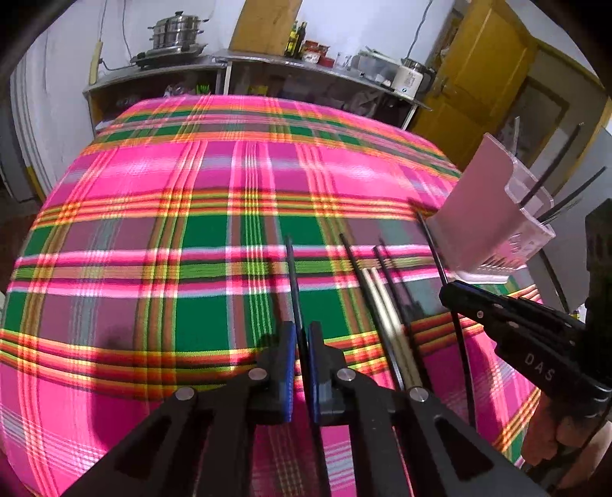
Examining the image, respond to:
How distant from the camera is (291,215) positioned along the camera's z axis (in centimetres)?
20.6

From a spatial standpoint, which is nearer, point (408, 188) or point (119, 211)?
point (119, 211)

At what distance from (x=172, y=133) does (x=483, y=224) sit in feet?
1.279

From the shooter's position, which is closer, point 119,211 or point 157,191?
point 119,211

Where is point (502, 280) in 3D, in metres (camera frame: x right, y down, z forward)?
(0.280, 0.018, 0.243)

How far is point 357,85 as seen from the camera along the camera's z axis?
1126 mm

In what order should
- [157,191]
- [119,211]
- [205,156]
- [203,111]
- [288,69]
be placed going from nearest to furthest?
[119,211]
[157,191]
[205,156]
[203,111]
[288,69]

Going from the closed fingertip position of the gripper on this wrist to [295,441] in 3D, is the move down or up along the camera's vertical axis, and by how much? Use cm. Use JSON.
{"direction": "down", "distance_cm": 6.7}

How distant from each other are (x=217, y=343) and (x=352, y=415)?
9.6 cm

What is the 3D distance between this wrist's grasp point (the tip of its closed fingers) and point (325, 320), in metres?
0.032

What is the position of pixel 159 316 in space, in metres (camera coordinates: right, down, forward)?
(-0.093, 0.032, 0.130)

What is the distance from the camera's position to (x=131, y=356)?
0.359 feet

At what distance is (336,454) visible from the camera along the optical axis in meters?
0.109

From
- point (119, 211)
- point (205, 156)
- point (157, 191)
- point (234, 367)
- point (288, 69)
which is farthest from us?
point (288, 69)

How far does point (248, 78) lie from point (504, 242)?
143.2cm

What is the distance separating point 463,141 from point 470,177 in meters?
1.760

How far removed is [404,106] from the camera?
110.5cm

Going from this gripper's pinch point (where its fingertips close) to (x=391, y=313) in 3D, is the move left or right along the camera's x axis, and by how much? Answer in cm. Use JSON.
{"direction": "right", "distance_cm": 6.9}

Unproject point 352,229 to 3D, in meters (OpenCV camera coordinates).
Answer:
(0.046, -0.036, 0.215)

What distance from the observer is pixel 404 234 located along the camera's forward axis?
23.2 cm

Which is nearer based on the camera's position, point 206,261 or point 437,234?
point 206,261

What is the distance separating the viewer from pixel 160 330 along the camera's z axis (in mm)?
125

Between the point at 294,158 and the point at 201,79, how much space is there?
1003 millimetres

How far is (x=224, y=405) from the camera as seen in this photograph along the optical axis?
62 mm

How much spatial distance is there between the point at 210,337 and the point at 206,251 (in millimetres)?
66

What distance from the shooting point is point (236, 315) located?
0.145 m

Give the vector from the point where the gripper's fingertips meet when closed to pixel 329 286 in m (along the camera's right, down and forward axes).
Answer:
(0.020, -0.020, 0.044)
